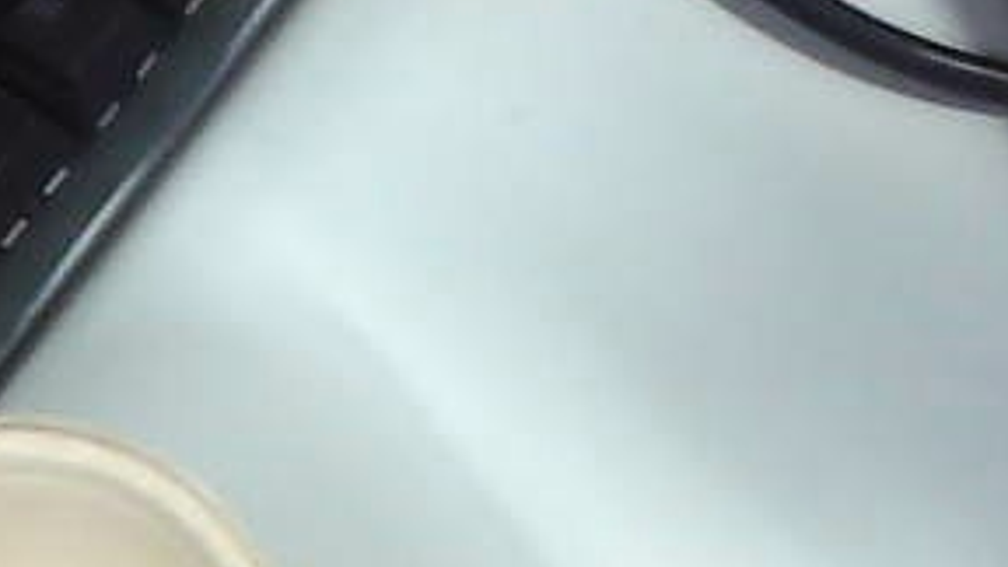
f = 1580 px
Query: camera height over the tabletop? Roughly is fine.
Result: It's 252 millimetres up.
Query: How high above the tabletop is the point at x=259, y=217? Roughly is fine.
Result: It's 0 millimetres up.
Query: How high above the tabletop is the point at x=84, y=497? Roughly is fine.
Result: Its height is 45 millimetres.
